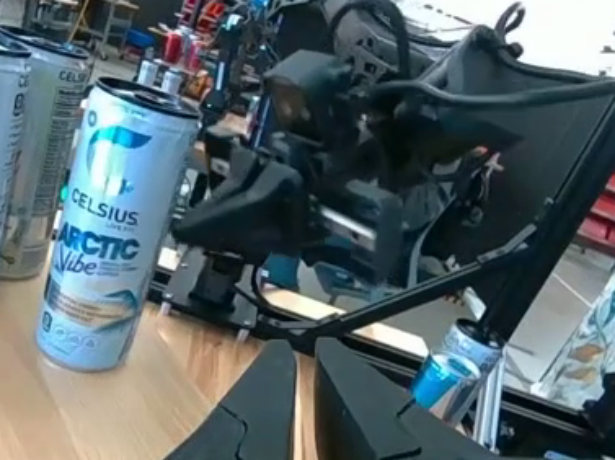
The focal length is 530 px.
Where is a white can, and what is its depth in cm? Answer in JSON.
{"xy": [59, 64], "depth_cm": 30.8}
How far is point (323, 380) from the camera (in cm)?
8.5
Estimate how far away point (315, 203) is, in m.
0.33
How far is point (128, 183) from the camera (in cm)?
23.7
